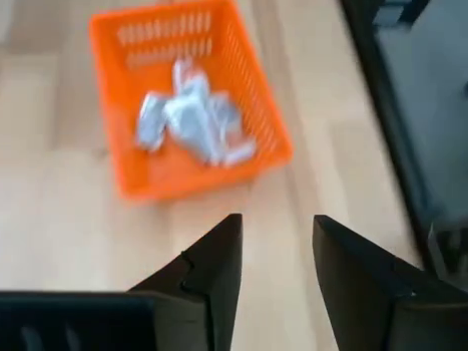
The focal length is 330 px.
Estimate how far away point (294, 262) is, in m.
0.25
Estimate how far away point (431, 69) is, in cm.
141.0
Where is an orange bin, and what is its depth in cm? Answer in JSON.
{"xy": [142, 36], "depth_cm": 26.4}
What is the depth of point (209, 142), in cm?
26.1
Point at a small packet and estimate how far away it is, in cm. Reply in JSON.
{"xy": [151, 120], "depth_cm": 26.4}
